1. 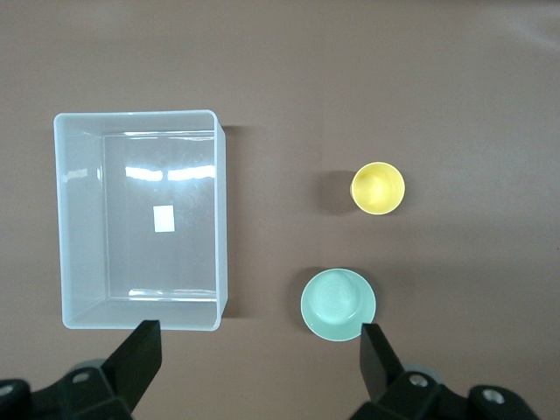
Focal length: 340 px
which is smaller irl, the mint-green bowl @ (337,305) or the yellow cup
yellow cup
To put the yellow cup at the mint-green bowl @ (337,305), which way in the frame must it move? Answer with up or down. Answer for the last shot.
down
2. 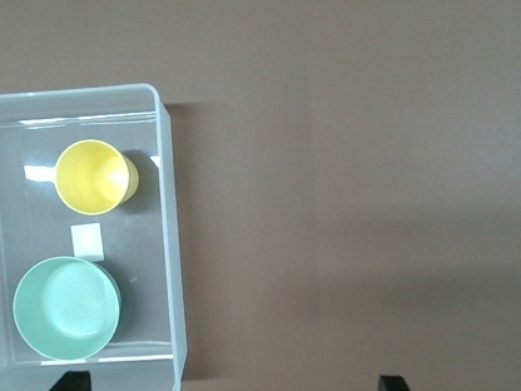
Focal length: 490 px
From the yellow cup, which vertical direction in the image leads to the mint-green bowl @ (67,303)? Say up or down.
down
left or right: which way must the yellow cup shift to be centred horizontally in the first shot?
left
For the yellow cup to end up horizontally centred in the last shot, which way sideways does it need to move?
right
